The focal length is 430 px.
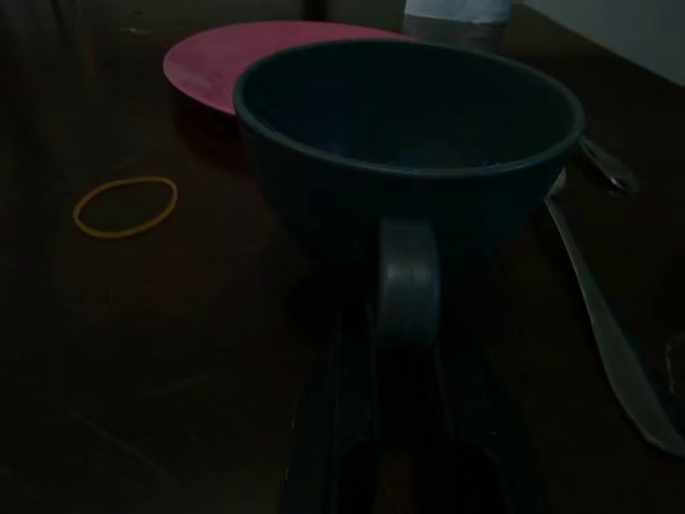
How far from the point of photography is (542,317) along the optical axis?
0.513 ft

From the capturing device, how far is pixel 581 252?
185 millimetres

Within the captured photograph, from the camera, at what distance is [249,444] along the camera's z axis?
4.45 inches

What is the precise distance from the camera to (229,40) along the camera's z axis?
32.2 centimetres

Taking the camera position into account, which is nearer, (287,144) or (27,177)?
(287,144)

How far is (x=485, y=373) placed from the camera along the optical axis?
7.7cm

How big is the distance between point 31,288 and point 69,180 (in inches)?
2.89

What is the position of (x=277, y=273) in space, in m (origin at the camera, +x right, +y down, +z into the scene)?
(-0.025, 0.008, 0.162)

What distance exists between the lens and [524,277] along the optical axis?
17.2 cm

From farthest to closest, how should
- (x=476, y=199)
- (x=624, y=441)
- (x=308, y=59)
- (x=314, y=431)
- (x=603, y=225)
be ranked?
(x=603, y=225)
(x=308, y=59)
(x=624, y=441)
(x=476, y=199)
(x=314, y=431)

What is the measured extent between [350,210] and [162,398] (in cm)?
7.6

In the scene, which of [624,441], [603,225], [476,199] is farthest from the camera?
[603,225]

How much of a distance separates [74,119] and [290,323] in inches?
8.15

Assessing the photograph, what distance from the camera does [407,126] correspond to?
181 mm

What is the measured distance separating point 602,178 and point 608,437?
16.7cm

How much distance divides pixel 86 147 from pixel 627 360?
0.26 meters

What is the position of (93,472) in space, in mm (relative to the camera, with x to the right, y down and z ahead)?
(-62, 54, 106)

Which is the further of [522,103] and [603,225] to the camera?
[603,225]

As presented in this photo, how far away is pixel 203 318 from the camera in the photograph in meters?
0.14

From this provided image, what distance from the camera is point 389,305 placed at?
77 millimetres

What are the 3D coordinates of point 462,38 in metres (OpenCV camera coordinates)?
(0.129, -0.233, 0.468)

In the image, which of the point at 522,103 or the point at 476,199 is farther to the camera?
the point at 522,103

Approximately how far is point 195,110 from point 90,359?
0.603 ft
